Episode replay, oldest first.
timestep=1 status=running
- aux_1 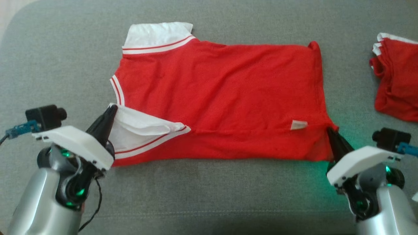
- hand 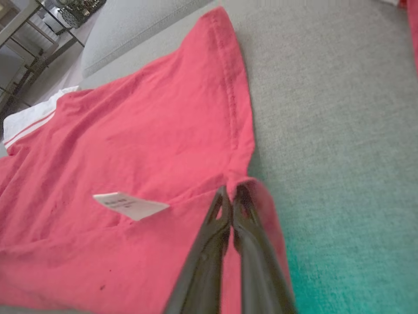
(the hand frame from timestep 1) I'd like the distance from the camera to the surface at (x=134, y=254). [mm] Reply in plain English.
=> The depth is 141 mm.
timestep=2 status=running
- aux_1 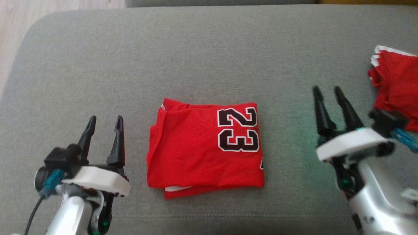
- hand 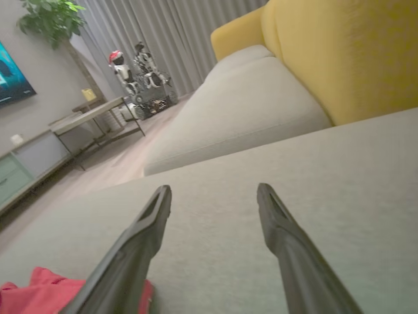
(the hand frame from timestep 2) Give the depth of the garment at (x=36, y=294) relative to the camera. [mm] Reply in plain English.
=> Somewhere near 204 mm.
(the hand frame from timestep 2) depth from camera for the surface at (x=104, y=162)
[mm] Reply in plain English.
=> About 2182 mm from the camera.
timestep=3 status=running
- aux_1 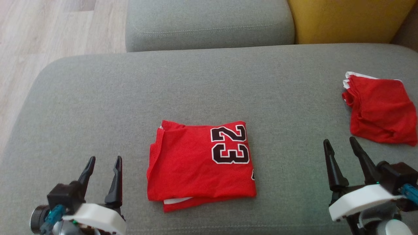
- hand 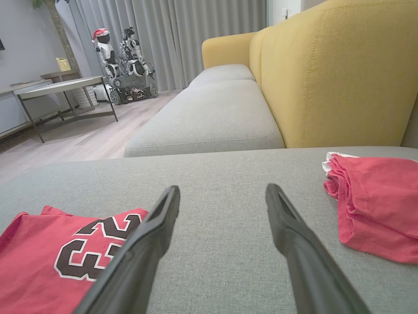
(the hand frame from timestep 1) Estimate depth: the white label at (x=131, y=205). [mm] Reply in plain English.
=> Around 136 mm.
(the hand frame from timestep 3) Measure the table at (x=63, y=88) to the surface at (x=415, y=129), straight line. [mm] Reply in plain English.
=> Roughly 2471 mm in a straight line.
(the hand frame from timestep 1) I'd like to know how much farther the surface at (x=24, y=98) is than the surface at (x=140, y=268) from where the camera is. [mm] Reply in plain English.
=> It's 2129 mm farther away.
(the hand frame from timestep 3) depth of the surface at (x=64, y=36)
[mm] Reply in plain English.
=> Somewhere near 3112 mm.
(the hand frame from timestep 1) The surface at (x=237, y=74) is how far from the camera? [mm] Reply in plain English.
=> Approximately 172 mm.
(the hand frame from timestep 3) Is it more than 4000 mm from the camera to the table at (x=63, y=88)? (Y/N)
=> N
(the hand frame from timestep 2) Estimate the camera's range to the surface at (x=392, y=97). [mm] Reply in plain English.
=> 415 mm.
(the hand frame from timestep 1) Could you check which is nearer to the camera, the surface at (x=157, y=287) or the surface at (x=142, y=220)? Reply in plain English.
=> That's the surface at (x=157, y=287).
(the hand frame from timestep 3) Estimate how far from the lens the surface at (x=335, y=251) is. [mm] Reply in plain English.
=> About 233 mm from the camera.
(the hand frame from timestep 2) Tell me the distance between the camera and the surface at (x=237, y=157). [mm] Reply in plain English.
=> I'd estimate 383 mm.
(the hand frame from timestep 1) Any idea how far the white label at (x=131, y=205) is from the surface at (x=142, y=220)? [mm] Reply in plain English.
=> It comes to 20 mm.
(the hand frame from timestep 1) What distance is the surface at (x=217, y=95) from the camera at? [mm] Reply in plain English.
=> It's 170 mm away.
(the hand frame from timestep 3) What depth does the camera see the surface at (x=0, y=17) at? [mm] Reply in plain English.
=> I'd estimate 2357 mm.
